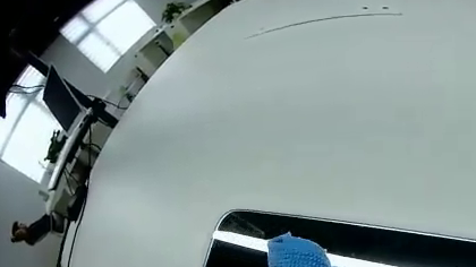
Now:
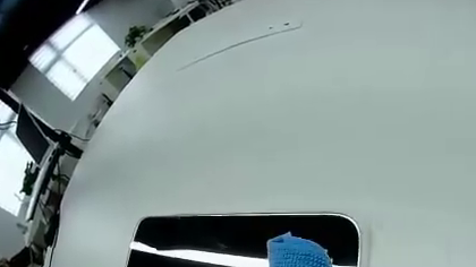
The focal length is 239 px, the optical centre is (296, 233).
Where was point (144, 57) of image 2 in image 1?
[183, 33]
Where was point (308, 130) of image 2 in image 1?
[469, 142]
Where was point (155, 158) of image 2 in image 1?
[241, 132]
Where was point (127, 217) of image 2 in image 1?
[198, 204]
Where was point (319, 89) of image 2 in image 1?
[464, 95]
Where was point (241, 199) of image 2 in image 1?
[406, 211]
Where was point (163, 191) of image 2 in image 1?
[265, 178]
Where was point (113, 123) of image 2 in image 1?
[161, 90]
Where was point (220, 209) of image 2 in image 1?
[374, 219]
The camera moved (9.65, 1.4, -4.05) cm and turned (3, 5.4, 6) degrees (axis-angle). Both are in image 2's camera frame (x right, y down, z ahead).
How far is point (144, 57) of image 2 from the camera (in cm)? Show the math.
In image 1: (183, 33)
Lens distortion: too large to triangulate
Depth by eye ≈ 215.7 cm
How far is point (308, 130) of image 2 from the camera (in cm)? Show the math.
In image 1: (469, 142)
Lens distortion: too large to triangulate
Depth by eye ≈ 18.7 cm
